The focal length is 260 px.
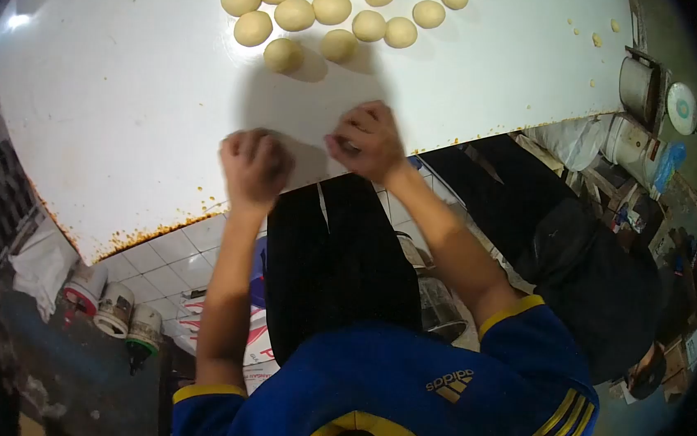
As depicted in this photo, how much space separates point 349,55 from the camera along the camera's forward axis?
0.932 ft

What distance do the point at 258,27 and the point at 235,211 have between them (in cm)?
25.4

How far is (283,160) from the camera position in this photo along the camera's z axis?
1.155ft

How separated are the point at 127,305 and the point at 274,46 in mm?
2032

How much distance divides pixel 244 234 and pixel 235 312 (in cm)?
11.9

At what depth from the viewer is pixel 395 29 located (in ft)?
0.88

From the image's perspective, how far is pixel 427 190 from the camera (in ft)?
1.27

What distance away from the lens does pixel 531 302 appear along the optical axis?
9.79 inches

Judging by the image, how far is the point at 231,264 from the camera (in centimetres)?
34.4

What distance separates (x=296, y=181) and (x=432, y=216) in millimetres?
217

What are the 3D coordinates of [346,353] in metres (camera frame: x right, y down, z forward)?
(-0.001, 0.161, 0.274)

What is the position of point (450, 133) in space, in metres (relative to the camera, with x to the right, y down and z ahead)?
(0.188, -0.154, 0.428)

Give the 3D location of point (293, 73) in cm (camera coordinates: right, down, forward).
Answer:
(-7.0, -18.7, 29.0)

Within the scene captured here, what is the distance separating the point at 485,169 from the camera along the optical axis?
97.8 centimetres

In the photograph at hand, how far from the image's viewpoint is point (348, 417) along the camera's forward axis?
0.16m

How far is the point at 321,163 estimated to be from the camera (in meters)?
0.40
